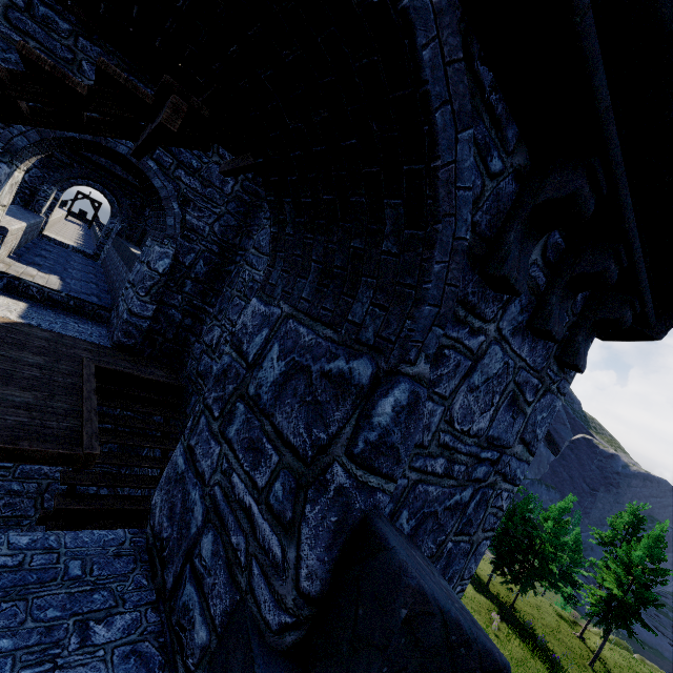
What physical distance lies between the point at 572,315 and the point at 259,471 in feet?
11.1

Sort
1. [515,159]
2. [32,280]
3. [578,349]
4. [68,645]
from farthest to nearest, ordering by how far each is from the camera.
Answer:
[32,280]
[578,349]
[68,645]
[515,159]

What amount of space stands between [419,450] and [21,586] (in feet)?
10.5

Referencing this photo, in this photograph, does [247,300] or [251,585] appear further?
[247,300]

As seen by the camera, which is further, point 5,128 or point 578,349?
point 5,128

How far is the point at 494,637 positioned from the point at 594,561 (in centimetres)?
1805

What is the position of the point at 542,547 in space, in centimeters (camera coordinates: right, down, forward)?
(1696, 1740, 2777)

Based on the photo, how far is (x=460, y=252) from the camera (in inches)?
77.5

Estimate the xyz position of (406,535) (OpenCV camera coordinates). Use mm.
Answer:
(574, 1635, 2762)

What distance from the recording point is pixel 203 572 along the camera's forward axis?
2580 mm

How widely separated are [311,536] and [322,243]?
2.07 m

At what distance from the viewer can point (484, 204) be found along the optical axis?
2.10 metres

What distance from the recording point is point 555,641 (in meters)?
28.7

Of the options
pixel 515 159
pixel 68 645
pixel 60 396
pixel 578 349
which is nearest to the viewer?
pixel 515 159

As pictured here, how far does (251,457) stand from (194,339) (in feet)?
23.1

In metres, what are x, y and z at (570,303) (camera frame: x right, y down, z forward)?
(2.32, -0.33, 3.34)

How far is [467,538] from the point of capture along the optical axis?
143 inches

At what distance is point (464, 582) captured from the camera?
4.00 m

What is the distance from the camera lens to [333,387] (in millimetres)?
2277

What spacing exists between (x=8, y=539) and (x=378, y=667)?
3.22 m

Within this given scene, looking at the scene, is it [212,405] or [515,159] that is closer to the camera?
[515,159]

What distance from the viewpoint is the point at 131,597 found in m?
2.86

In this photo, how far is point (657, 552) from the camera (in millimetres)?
26391
